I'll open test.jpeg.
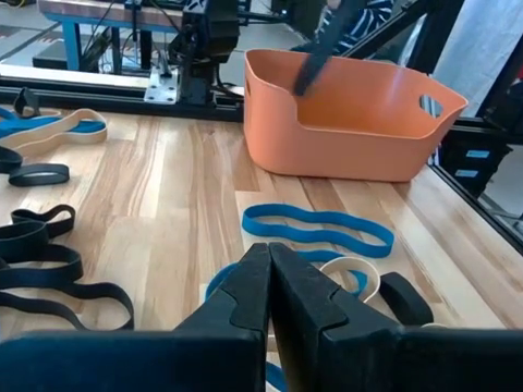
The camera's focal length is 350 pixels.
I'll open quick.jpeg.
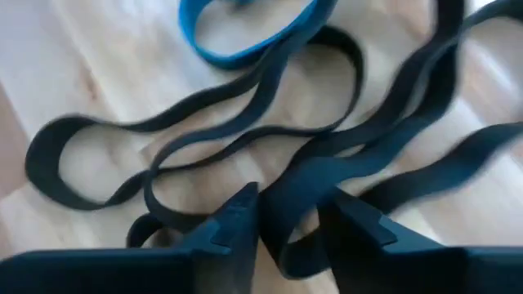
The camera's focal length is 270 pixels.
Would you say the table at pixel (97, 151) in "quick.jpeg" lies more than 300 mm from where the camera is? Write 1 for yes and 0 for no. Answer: 0
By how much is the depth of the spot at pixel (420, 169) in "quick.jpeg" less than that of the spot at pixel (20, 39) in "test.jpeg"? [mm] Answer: 3599 mm
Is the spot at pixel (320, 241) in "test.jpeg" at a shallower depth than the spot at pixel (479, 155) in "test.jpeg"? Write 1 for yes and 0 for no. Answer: 1
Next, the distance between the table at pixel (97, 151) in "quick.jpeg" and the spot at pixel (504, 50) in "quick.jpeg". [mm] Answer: 191 mm
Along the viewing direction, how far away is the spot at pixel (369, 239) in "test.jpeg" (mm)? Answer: 384 mm
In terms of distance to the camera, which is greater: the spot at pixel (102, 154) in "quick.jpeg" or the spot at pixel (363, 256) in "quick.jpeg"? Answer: the spot at pixel (102, 154) in "quick.jpeg"
